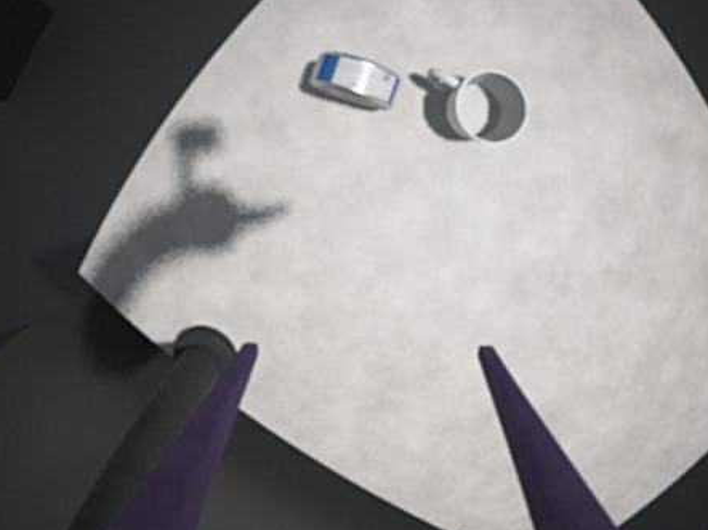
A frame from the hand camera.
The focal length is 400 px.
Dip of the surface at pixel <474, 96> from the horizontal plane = 0 degrees
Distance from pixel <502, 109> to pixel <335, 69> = 0.191 m
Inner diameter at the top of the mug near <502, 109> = 0.067 m
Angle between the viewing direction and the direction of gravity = 18 degrees
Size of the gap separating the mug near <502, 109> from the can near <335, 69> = 0.027 m
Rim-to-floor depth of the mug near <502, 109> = 0.066 m
